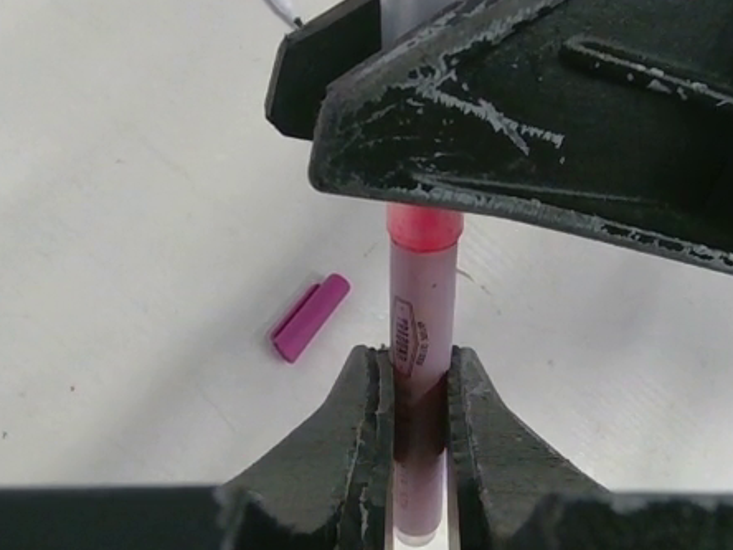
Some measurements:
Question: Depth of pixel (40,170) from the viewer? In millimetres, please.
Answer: ~294 millimeters

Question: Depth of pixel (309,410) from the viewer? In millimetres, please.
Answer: ~287 millimeters

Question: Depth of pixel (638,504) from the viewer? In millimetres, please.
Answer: ~33 millimeters

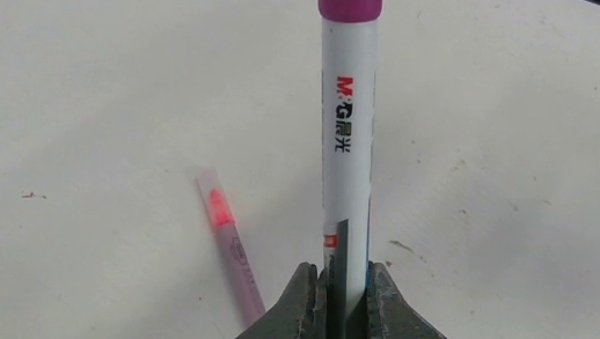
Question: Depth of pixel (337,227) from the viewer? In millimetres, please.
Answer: ~110 millimeters

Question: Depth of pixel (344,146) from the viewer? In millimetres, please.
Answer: ~100 millimeters

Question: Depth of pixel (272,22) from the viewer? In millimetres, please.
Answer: ~403 millimeters

